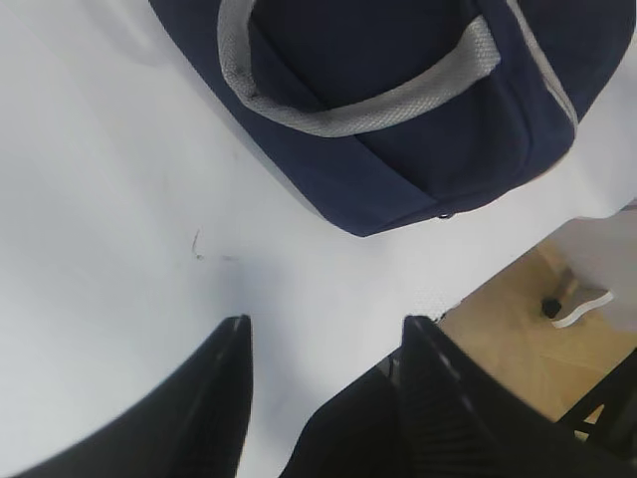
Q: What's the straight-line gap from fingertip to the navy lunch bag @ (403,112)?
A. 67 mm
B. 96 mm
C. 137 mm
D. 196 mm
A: C
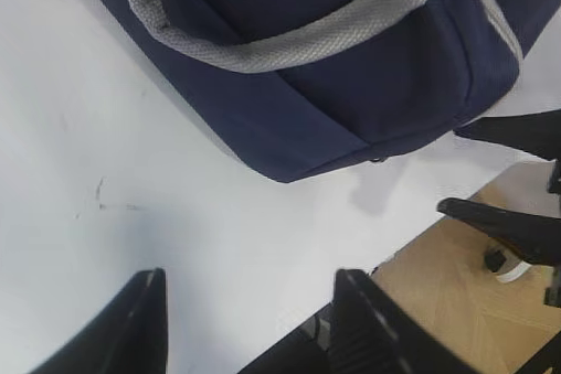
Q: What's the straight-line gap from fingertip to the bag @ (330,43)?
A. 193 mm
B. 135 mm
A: B
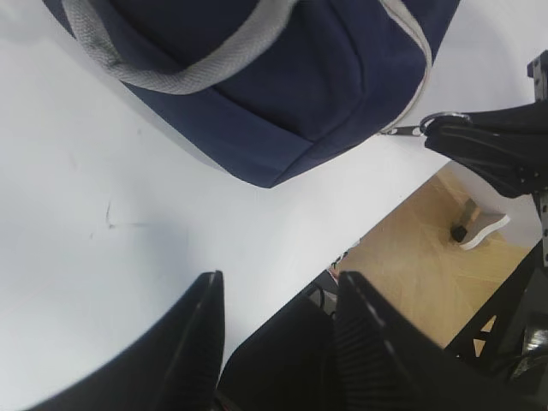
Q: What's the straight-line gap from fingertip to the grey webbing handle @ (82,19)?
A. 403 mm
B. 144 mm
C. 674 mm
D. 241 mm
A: B
